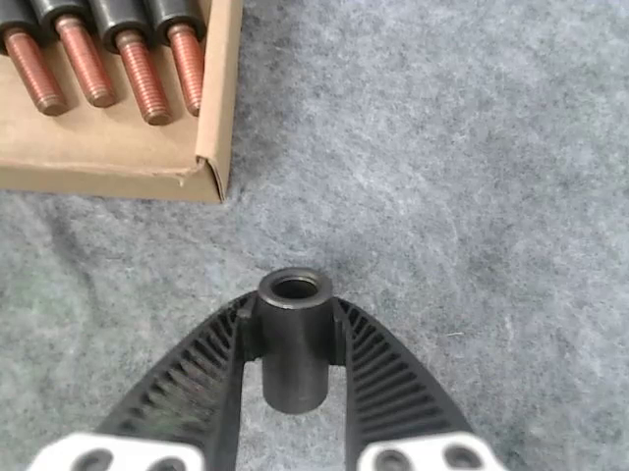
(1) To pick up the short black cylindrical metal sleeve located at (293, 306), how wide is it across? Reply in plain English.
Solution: The physical width of the short black cylindrical metal sleeve located at (293, 306) comes out to 0.7in.
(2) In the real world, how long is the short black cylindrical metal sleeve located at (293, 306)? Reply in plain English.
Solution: The longest visible dimension of the short black cylindrical metal sleeve located at (293, 306) is 1.6in.
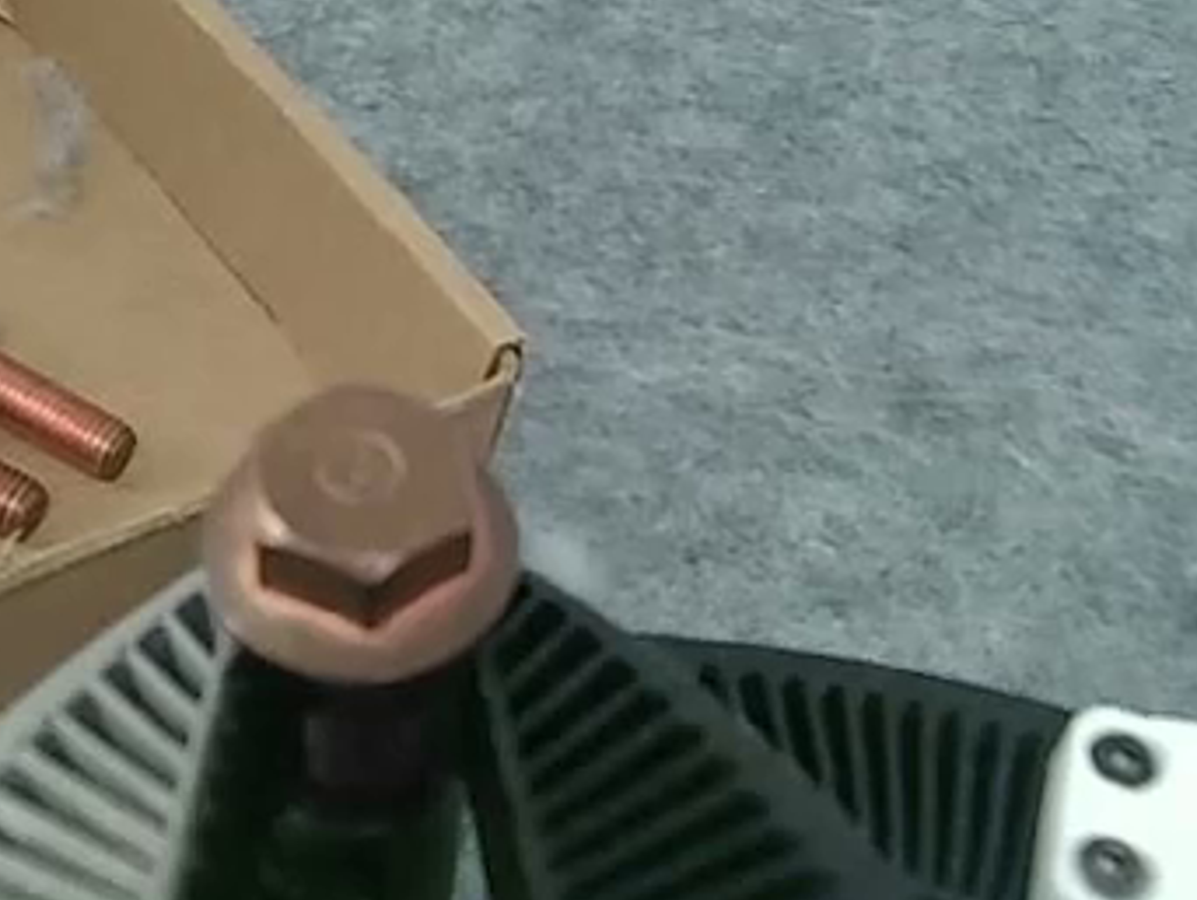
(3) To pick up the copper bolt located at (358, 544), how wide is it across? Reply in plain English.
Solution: The physical width of the copper bolt located at (358, 544) comes out to 0.8in.
